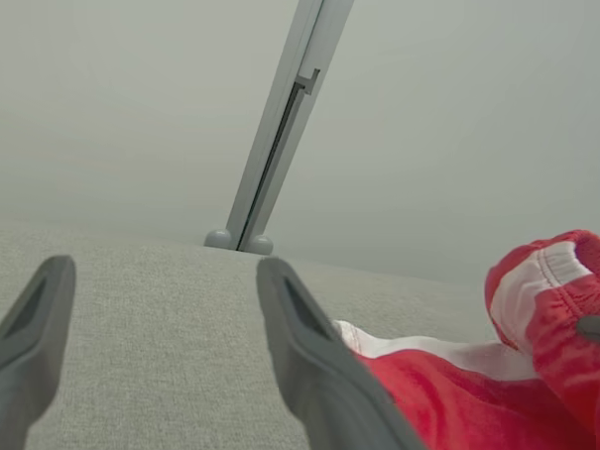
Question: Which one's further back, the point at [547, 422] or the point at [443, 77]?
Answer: the point at [443, 77]

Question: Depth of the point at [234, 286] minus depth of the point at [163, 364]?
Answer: 11.3 cm

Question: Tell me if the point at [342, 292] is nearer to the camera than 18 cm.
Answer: no

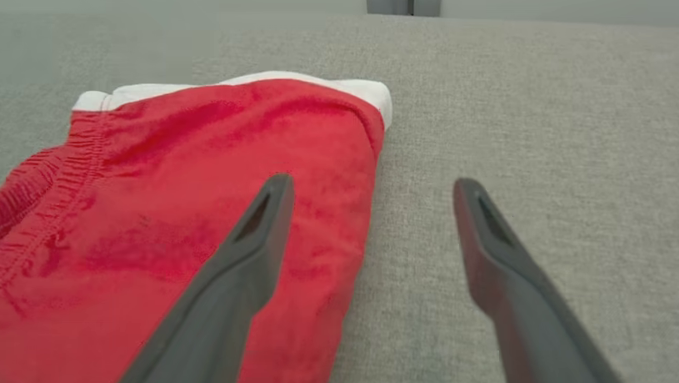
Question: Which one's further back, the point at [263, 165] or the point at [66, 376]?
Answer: the point at [263, 165]

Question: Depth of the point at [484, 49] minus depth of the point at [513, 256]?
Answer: 18.9 cm

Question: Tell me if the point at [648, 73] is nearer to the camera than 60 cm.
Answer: yes

